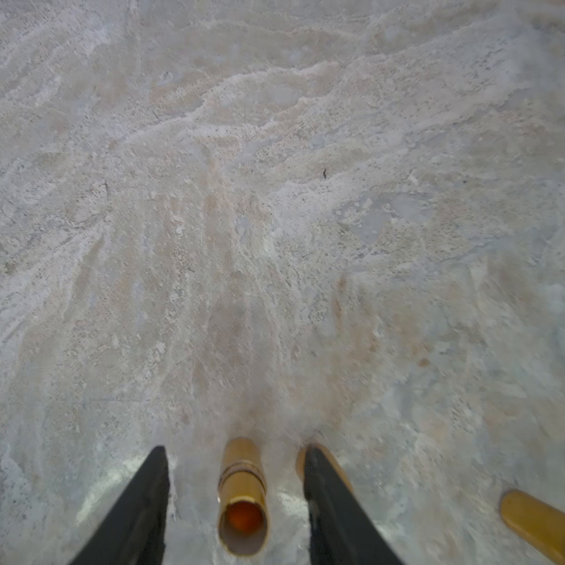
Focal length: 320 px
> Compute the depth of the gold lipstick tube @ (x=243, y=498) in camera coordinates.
4.0 inches
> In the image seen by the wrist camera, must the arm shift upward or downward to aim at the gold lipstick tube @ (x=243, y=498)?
down
